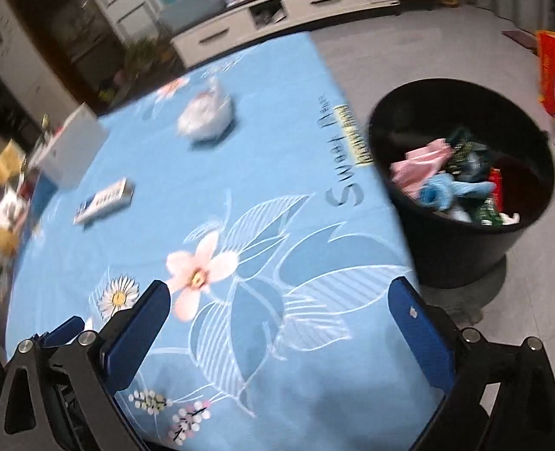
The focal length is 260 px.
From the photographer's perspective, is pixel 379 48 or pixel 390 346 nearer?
pixel 390 346

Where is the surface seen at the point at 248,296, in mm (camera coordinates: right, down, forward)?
(-24, 59, 214)

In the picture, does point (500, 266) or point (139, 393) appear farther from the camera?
point (500, 266)

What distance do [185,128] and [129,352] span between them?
31.5 centimetres

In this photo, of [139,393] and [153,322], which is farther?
[139,393]

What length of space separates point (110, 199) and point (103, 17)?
233.7cm

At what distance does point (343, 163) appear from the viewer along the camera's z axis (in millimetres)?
249

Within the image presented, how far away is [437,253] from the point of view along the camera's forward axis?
8.61 inches

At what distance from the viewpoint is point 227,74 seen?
474 millimetres

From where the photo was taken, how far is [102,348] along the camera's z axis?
6.5 cm

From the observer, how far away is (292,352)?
0.179 m

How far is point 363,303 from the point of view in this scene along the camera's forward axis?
179mm

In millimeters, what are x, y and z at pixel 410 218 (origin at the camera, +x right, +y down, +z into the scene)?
(113, -5, 205)

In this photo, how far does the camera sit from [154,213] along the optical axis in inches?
12.43

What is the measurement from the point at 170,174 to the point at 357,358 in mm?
324

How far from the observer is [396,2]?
1243 mm

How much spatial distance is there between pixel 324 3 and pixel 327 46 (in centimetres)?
41.6
